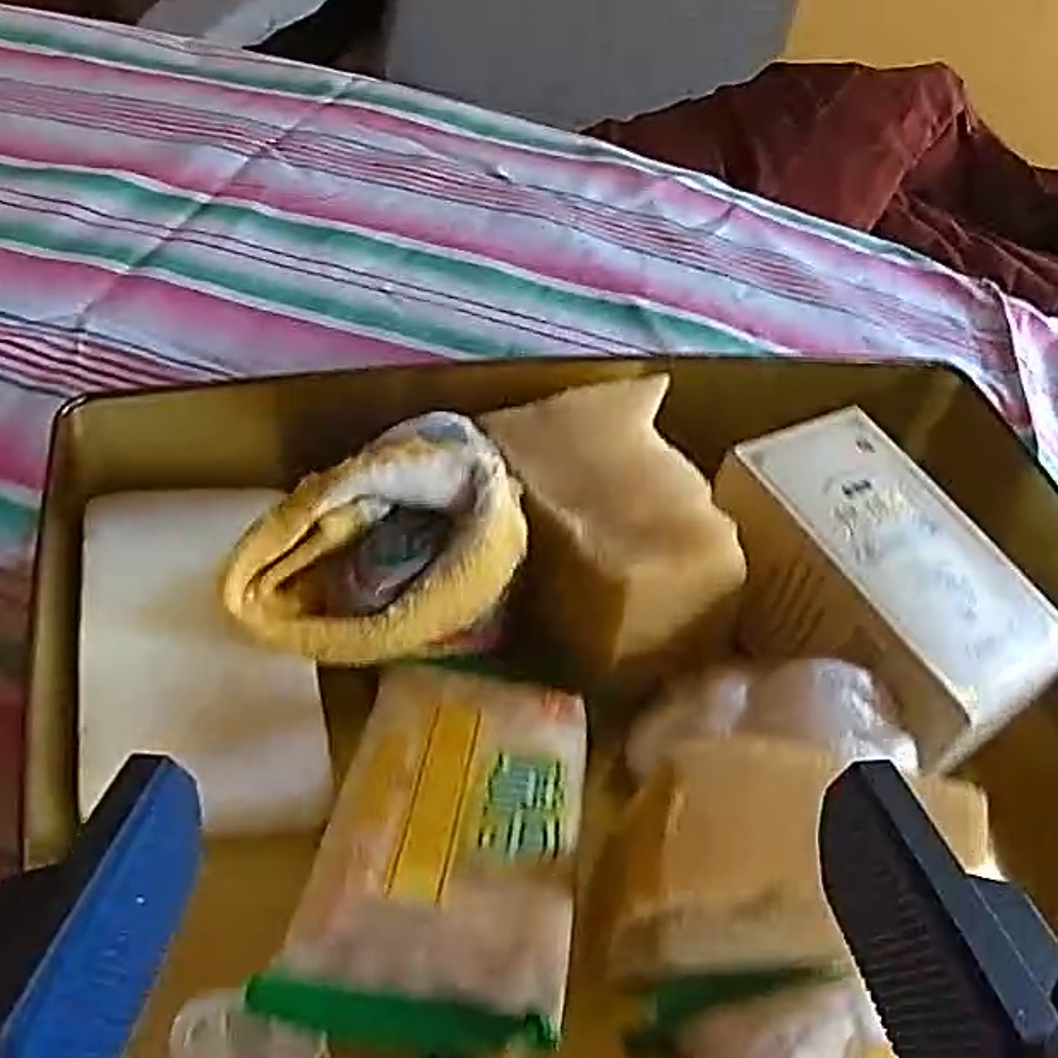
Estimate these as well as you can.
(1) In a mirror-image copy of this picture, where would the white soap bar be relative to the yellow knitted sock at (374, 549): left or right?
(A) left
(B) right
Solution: B
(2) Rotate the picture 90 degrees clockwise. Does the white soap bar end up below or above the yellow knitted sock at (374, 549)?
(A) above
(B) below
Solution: A
